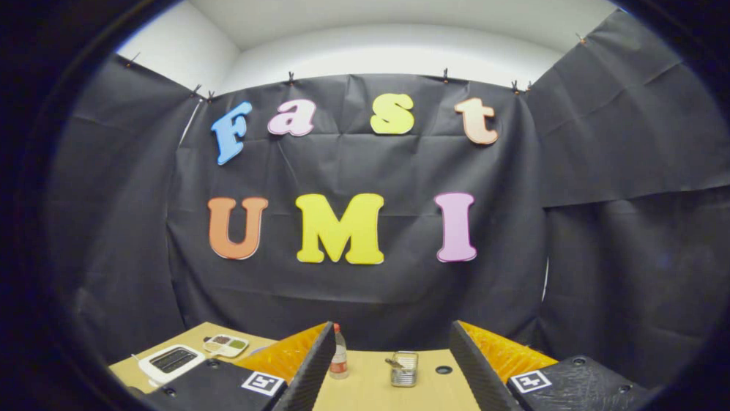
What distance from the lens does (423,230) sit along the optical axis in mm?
910

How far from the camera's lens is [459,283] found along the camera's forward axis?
86.8 centimetres

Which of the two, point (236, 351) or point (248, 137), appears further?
point (248, 137)

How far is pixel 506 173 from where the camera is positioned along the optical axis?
883 mm

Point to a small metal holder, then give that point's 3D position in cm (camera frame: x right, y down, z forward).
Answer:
(408,370), at (10.4, 53.1, 49.9)

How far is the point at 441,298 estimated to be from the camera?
2.833ft

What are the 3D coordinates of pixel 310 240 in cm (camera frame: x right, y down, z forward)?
(-22.6, 16.2, 94.8)

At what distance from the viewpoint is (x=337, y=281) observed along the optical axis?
908 millimetres

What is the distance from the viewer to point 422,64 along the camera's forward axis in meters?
1.021

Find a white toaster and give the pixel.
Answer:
(172, 362)

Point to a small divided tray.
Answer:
(227,344)

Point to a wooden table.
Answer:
(388,401)

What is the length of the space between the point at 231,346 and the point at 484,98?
5.481ft

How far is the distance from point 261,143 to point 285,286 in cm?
75.6

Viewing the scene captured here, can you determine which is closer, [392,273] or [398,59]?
[392,273]

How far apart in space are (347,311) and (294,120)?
100.7 cm

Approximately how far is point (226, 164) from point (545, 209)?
1513 mm

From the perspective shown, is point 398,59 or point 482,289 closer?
point 482,289

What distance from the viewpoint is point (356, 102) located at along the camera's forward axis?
39.92 inches

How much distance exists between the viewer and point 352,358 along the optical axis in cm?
65.9

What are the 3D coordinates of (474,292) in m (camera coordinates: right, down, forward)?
(0.457, 0.423, 0.861)

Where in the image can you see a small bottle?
(338, 354)
